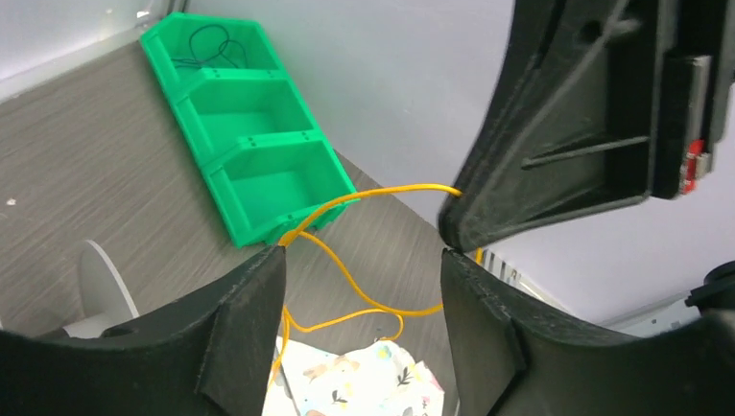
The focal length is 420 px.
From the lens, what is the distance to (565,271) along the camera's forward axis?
2.629 ft

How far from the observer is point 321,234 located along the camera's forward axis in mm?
633

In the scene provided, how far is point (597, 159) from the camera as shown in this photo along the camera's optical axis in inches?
6.06

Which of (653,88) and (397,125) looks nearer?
(653,88)

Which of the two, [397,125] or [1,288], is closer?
[1,288]

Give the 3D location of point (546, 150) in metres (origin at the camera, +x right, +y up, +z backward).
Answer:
(0.061, 0.020, -0.141)

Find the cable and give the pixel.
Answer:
[379, 307]

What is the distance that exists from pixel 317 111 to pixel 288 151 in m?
0.185

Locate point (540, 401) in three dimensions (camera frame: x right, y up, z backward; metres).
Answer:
(0.026, -0.029, -0.061)

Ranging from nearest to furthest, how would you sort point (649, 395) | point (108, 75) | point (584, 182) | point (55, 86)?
point (649, 395) < point (584, 182) < point (55, 86) < point (108, 75)

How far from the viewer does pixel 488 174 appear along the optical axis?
13.4 cm

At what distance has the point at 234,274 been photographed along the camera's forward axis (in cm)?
11.0

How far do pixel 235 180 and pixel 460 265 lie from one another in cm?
52.7

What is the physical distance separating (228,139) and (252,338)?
1.876 feet

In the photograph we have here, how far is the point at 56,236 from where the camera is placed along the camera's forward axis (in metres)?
0.440

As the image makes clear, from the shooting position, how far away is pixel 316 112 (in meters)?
0.762

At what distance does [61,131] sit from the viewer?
1.646 ft

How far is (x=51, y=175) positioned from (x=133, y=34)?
290 mm
